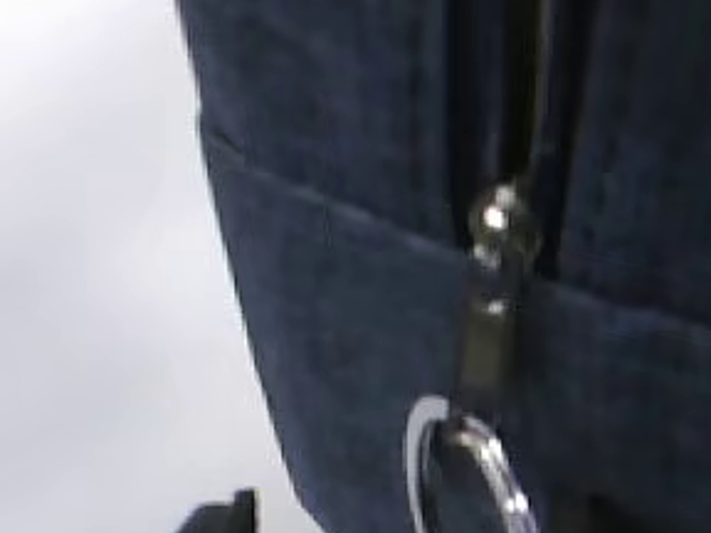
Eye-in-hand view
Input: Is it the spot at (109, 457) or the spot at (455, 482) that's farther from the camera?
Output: the spot at (109, 457)
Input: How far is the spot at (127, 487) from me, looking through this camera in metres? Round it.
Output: 0.22 meters
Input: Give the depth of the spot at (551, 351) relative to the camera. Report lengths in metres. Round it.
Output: 0.11 meters
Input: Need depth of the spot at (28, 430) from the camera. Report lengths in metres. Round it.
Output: 0.24 meters
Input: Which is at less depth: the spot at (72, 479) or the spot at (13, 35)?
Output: the spot at (72, 479)
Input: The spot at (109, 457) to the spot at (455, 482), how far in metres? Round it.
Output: 0.11 meters
